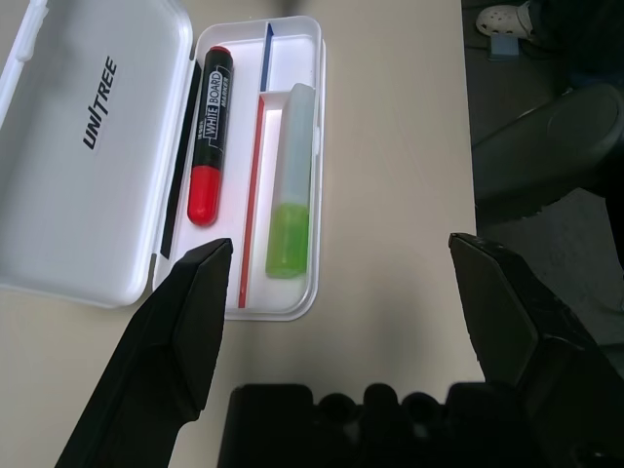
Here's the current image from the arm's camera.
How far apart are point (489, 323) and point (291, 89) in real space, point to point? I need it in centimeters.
Roughly 18.2 centimeters in a straight line.

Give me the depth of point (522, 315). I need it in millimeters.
Around 80 millimeters.

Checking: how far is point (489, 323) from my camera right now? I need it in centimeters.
9.6 centimeters.

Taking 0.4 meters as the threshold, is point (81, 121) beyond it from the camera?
no

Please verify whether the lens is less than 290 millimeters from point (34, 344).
yes

